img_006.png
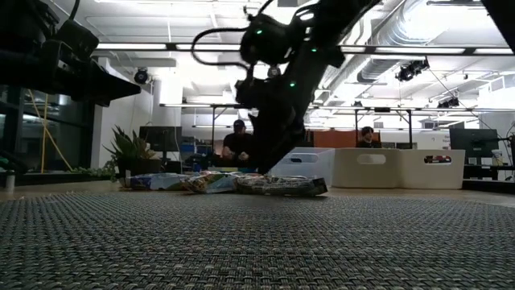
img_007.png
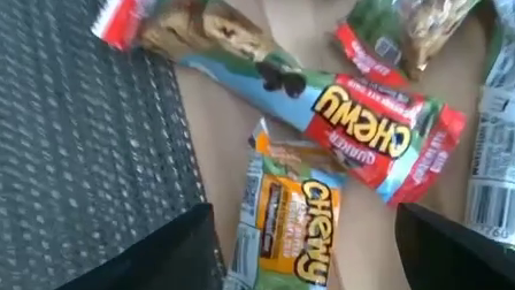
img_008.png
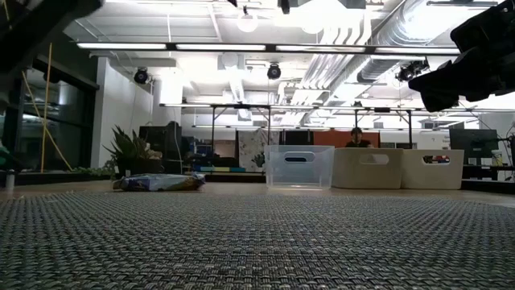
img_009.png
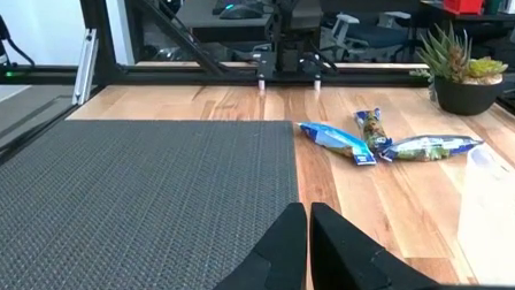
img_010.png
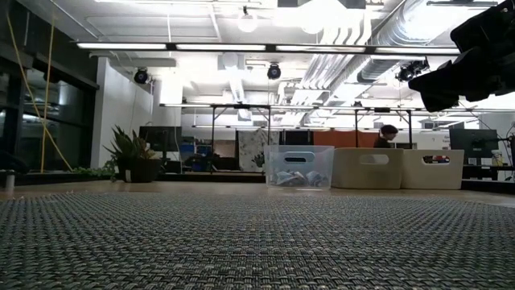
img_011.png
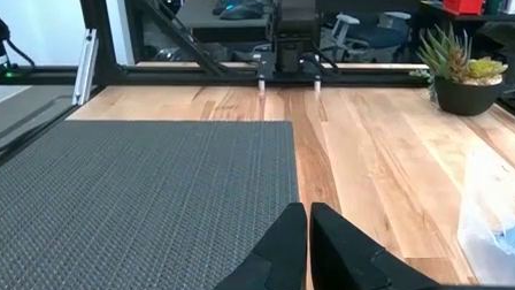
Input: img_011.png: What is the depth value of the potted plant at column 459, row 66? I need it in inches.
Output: 23 inches
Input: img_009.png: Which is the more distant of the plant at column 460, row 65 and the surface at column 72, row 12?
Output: the surface at column 72, row 12
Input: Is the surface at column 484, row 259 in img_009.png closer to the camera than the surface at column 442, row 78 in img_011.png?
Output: yep
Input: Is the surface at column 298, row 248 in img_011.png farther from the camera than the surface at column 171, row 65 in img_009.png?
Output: nope
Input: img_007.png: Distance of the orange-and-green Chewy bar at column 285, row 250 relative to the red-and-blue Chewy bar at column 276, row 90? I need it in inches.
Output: 2 inches
